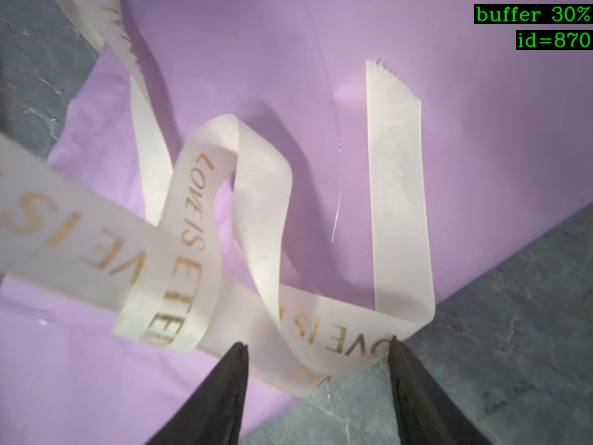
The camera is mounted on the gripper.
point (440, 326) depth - 0.138 metres.
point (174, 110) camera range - 0.139 metres.
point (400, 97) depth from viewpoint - 0.114 metres.
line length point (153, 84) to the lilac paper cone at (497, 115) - 0.173 metres.
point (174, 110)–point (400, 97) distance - 0.117 metres.
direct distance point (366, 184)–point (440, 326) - 0.089 metres.
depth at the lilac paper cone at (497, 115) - 0.103 metres.
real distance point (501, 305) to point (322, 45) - 0.161 metres.
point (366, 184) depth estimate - 0.121 metres.
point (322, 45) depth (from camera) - 0.122 metres.
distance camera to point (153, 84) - 0.140 metres.
